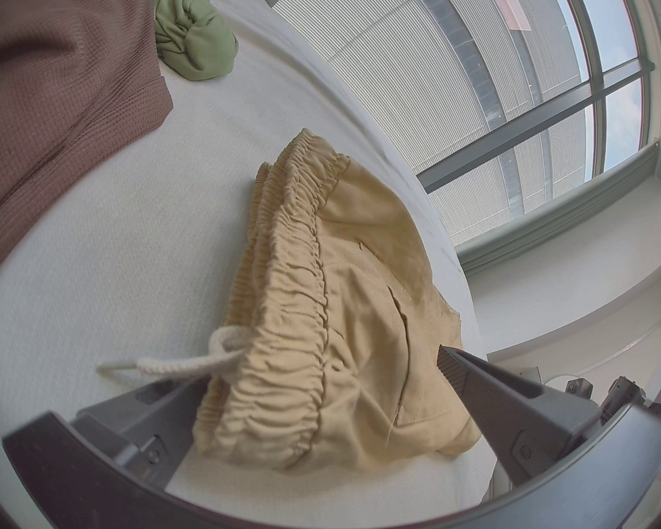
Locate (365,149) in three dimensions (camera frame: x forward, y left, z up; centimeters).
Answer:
(39.5, -7.4, 23.7)

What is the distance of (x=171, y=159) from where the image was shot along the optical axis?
95 millimetres

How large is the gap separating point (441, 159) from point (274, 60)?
1339 mm

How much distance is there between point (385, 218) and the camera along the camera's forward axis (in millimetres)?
138

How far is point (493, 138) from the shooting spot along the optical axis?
0.970 m

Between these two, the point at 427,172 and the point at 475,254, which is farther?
the point at 475,254

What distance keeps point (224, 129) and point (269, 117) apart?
6.9 cm

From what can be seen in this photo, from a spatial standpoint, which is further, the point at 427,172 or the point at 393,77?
the point at 427,172

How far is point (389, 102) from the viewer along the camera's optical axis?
959mm

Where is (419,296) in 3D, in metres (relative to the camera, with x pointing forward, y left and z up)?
(0.218, -0.096, -0.036)

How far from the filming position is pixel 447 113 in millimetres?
957

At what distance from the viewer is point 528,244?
1.409 m

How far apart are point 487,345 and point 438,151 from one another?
160.1 cm

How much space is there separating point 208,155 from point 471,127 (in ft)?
4.788

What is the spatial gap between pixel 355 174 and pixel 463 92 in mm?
1329

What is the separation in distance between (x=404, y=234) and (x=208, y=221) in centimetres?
13.8

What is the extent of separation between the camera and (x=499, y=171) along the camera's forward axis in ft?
3.678

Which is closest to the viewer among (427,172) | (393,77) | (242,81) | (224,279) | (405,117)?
(224,279)

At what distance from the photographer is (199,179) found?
106mm

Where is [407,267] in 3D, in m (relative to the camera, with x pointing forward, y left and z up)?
(0.186, -0.071, -0.003)

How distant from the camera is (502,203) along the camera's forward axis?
1.361m

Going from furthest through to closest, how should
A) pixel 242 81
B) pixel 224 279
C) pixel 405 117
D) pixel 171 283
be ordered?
pixel 405 117, pixel 242 81, pixel 224 279, pixel 171 283

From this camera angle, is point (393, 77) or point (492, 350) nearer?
point (393, 77)
